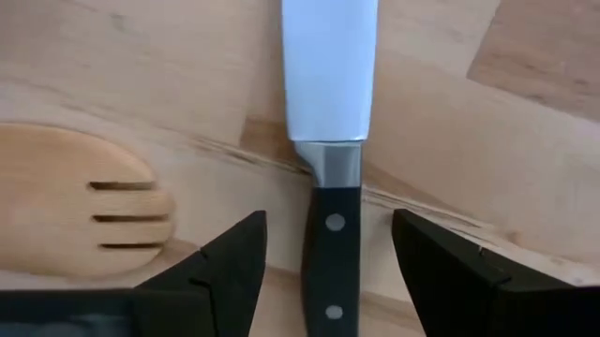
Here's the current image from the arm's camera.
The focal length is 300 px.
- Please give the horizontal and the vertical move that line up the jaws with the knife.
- Left by 0.4 centimetres, up by 6.3 centimetres
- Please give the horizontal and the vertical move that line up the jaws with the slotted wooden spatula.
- Left by 9.1 centimetres, up by 0.3 centimetres
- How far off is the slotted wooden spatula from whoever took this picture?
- Approx. 11.0 centimetres
